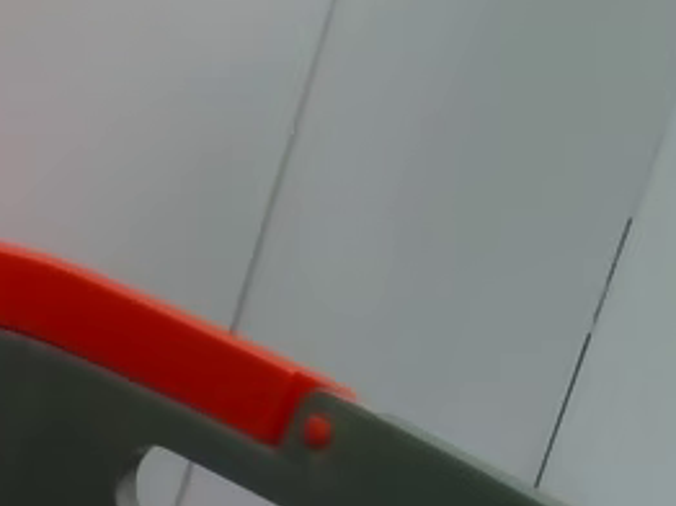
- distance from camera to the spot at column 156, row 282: 60.6 cm
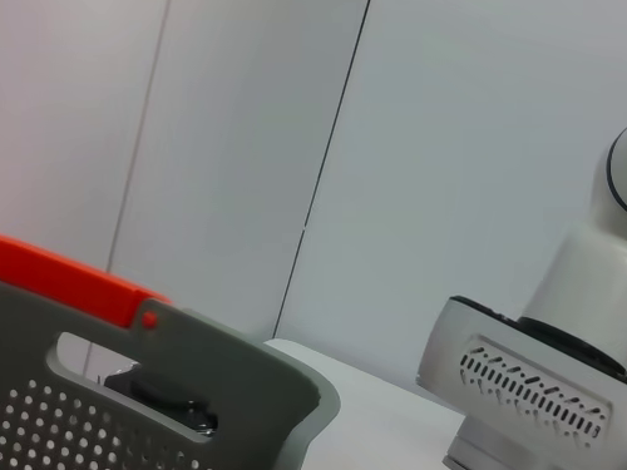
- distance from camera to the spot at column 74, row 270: 43.0 cm
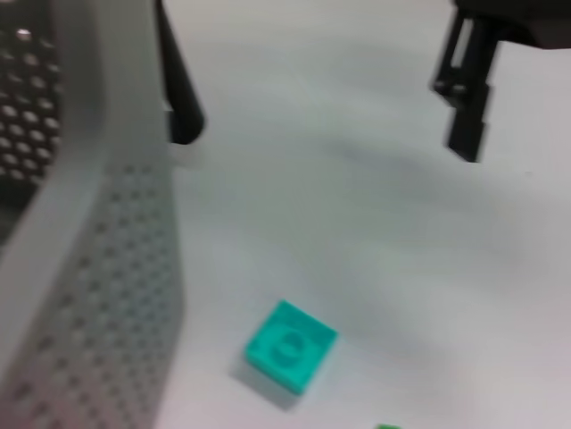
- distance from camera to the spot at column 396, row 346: 25.7 cm
